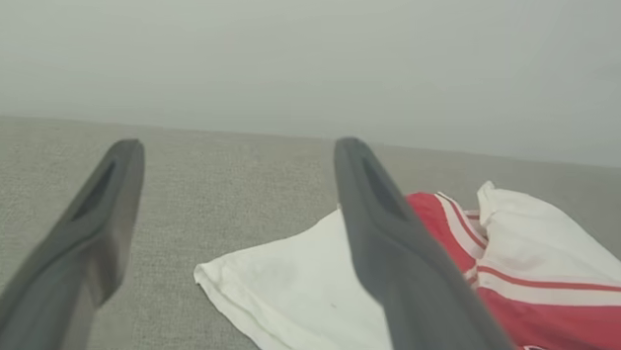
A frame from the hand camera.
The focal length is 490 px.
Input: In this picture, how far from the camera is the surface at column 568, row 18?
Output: 26.2 in
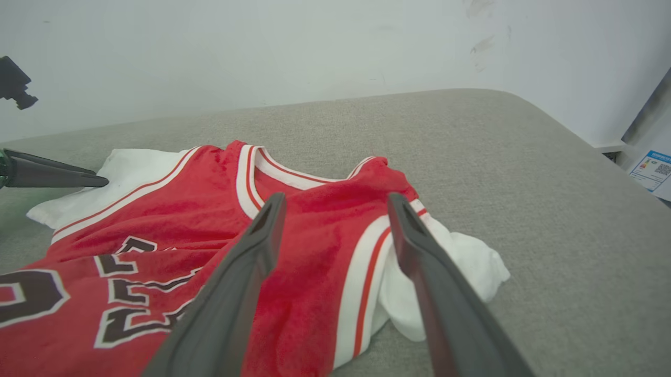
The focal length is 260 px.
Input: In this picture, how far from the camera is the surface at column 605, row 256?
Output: 7.2 in
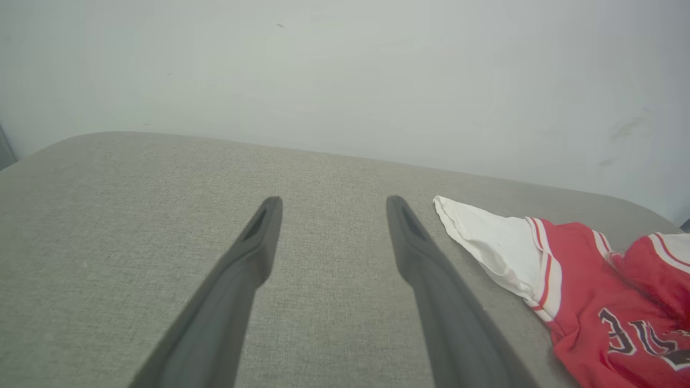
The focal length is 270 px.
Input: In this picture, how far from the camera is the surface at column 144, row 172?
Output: 11.8 in
